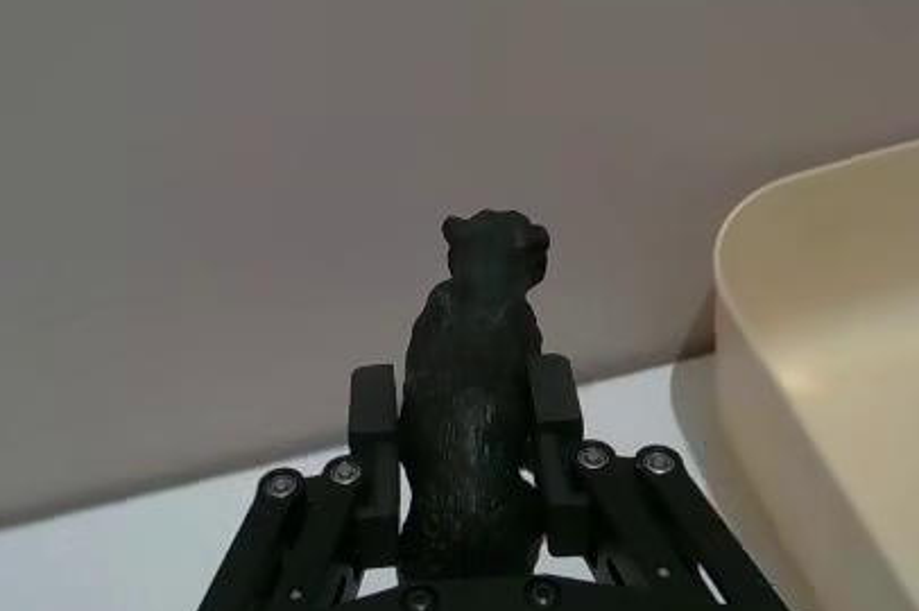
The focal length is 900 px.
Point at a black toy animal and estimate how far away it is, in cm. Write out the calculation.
Pixel: (474, 394)
Edges: (404, 395), (531, 398)
Size in pixels = √((531 − 404)² + (398 − 395)²) = 127 px
Real size ≈ 2.3 cm
Distance = focal length × real size / size in pixels = 900 × 2.3 / 127 = 16.3 cm
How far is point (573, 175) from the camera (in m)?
0.29
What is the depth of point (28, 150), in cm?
24.3
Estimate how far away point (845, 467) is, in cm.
29.9
